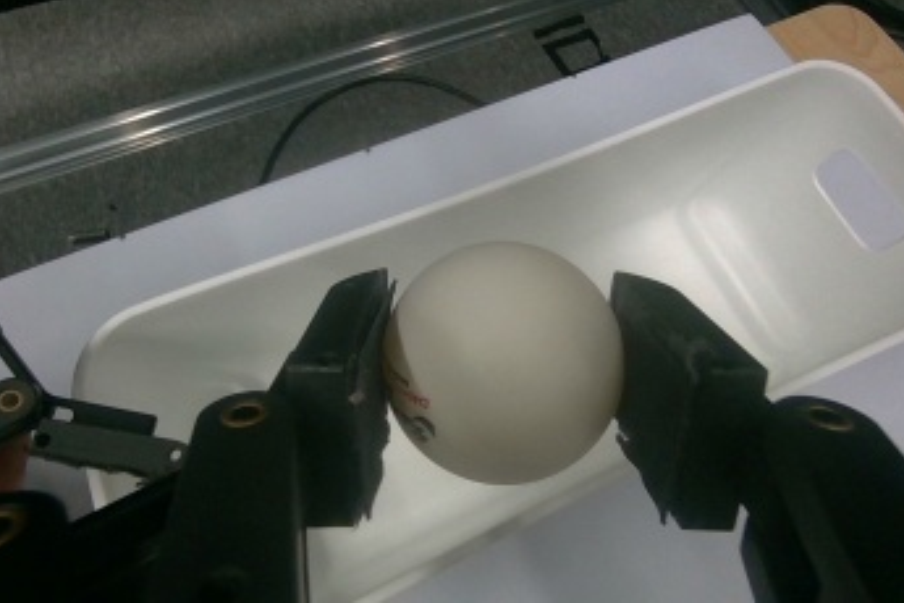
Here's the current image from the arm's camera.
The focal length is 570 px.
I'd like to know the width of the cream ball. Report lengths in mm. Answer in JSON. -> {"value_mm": 37}
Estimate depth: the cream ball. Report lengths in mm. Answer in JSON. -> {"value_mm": 82}
